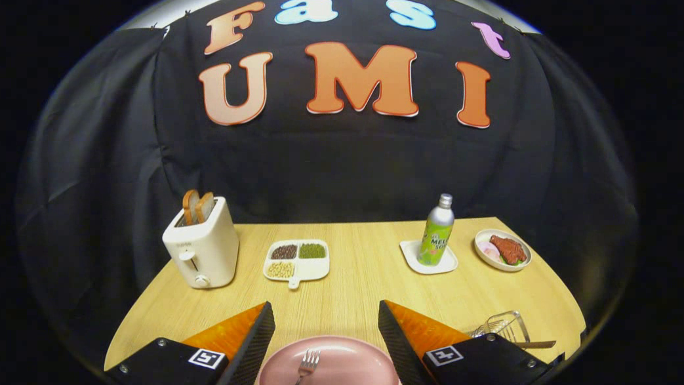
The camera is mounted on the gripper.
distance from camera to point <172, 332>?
23.4 cm
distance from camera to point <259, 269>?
48.9 cm
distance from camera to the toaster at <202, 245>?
35.2 cm
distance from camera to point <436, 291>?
39.8 cm
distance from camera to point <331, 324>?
32.8 cm
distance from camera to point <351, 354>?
24.8 cm
